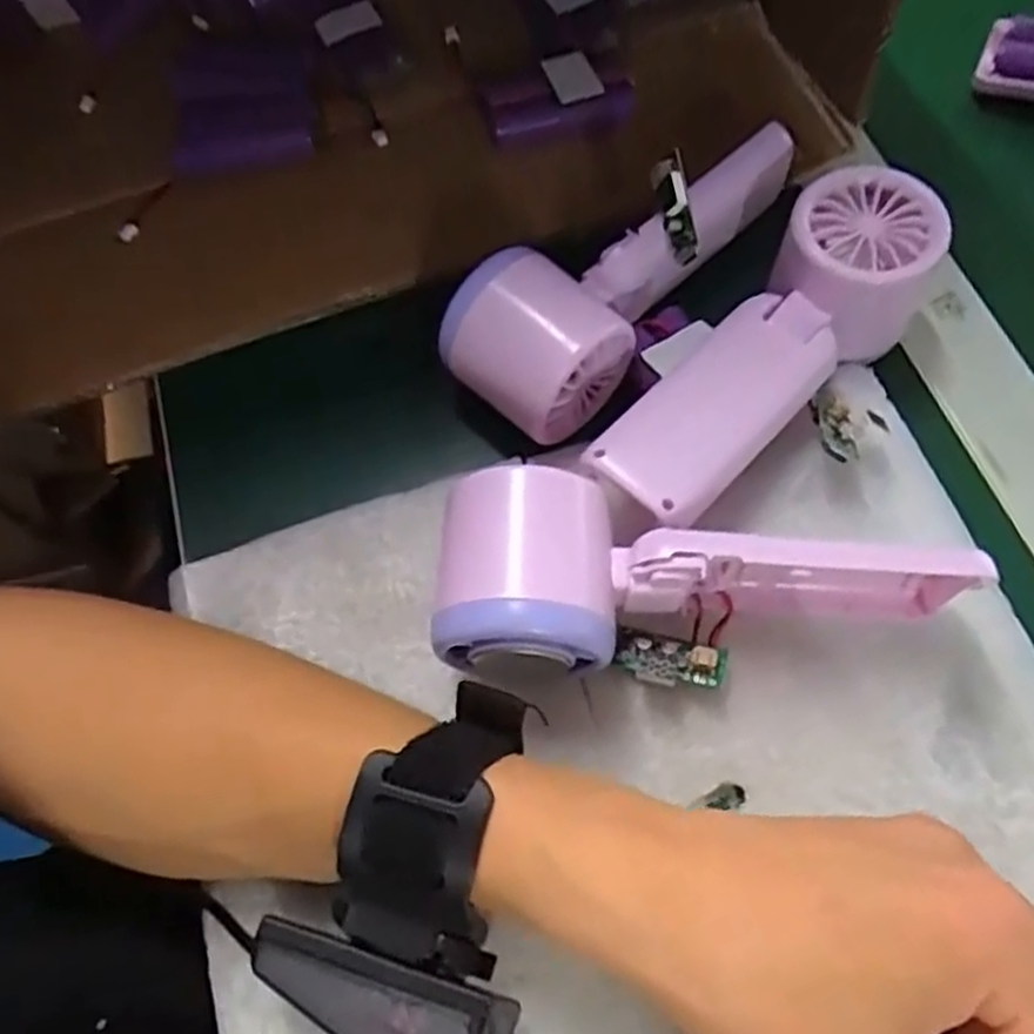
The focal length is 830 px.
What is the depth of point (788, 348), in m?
0.28
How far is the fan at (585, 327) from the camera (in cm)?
32.4
